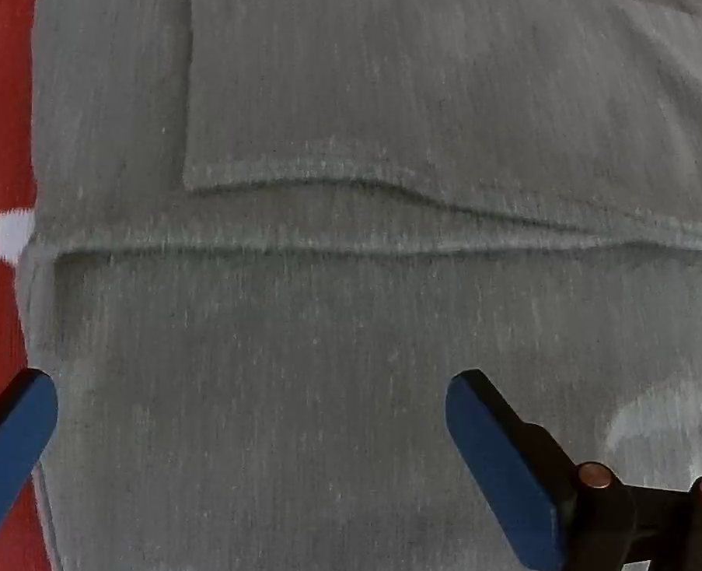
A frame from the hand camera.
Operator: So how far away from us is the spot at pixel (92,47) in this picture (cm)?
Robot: About 13.8 cm
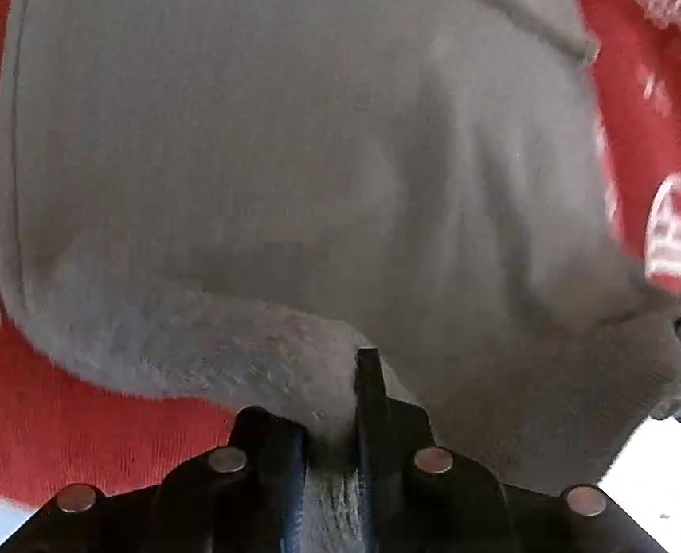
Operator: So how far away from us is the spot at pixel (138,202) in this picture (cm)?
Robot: About 16.1 cm
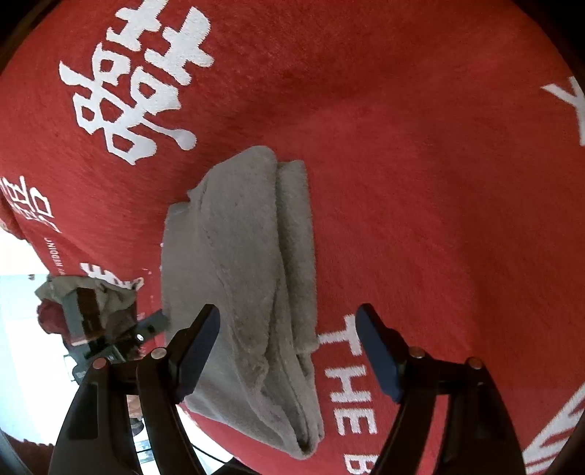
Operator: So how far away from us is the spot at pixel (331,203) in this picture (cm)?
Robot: About 17.3 cm
